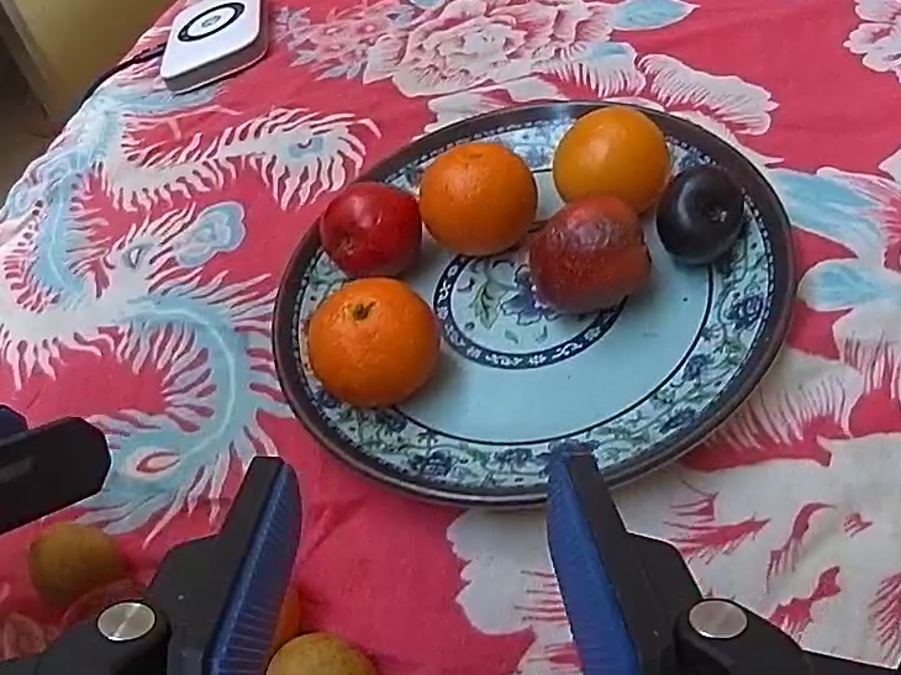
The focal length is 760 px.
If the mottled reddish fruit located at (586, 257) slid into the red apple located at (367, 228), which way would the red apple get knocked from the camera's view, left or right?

Left

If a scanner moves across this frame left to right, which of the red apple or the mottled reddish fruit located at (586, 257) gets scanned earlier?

The red apple

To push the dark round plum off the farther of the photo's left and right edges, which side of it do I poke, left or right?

Right

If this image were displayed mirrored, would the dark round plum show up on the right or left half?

Left

